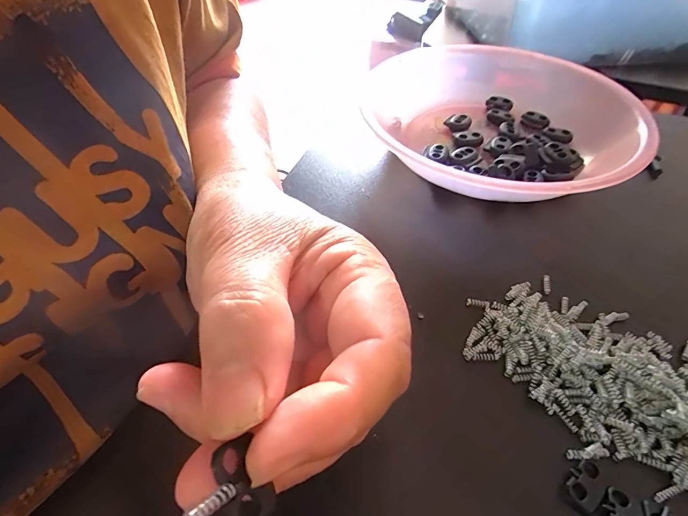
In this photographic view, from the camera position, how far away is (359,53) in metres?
1.519

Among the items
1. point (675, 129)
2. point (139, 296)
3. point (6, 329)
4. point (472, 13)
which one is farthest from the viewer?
point (472, 13)

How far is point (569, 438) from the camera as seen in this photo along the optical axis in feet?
0.538

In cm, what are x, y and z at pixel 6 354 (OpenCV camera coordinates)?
(-10.6, 3.0, 12.7)

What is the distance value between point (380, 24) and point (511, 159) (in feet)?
4.599

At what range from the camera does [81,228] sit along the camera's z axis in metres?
0.146

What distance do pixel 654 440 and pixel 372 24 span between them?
5.274 feet

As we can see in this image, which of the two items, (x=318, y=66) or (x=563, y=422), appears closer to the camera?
(x=563, y=422)

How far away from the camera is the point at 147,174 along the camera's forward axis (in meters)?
0.160

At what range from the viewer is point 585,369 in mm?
176

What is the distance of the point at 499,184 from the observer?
0.708 feet

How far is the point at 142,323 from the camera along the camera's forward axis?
0.170m

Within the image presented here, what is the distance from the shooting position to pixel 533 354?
0.182 m

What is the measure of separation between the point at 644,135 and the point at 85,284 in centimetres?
32.1

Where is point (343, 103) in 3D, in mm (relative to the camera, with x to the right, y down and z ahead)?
(-3, -605, 1579)

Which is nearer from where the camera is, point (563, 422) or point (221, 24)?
point (563, 422)

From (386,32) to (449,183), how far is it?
1.397 meters

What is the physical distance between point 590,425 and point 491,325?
5.6 centimetres

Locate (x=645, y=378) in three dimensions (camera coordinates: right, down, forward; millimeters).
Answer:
(128, 51, 170)

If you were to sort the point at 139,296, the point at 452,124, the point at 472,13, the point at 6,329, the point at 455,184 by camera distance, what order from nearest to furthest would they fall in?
the point at 6,329 < the point at 139,296 < the point at 455,184 < the point at 452,124 < the point at 472,13

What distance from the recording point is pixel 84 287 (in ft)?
0.464

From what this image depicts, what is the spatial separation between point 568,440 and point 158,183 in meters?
0.196

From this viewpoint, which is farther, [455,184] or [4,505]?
[455,184]
